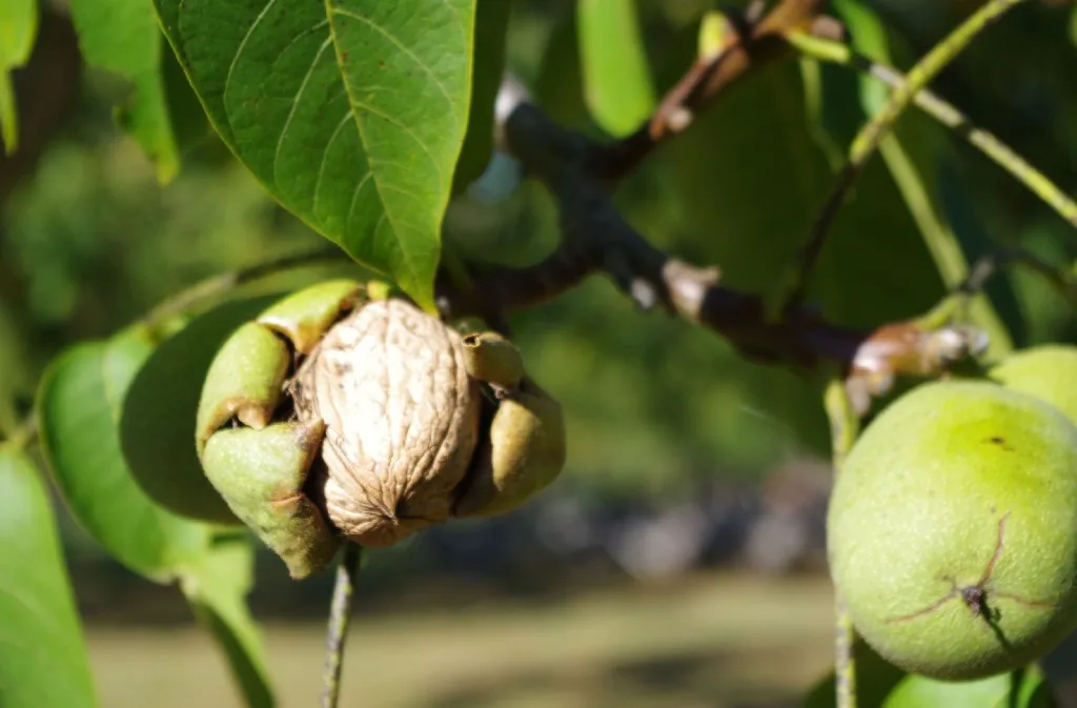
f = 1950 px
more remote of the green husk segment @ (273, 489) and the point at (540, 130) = point at (540, 130)
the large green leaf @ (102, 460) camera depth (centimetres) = 37.0
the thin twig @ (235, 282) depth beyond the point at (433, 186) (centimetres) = 6.8
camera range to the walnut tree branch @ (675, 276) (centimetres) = 36.1
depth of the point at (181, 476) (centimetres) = 32.3
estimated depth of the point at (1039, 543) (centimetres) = 30.8
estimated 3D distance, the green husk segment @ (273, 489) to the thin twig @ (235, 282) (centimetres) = 7.8
